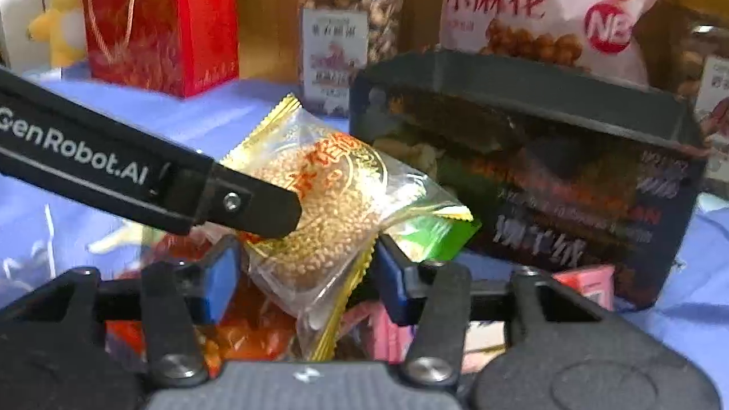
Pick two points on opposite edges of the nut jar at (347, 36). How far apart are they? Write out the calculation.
Real span ≈ 9.3 cm
Endpoints: (300, 36), (397, 36)
Apparent span = 397 − 300 = 97 px
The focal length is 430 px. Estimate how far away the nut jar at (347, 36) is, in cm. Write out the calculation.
Distance from the camera = focal length × real span / apparent span = 430 × 9.3 / 97 = 41.2 cm
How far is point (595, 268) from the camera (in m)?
0.156
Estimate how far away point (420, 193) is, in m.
0.143
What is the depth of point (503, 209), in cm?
19.9
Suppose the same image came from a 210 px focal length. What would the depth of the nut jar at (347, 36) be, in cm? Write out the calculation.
Distance from the camera = focal length × real span / apparent span = 210 × 9.3 / 97 = 20.1 cm
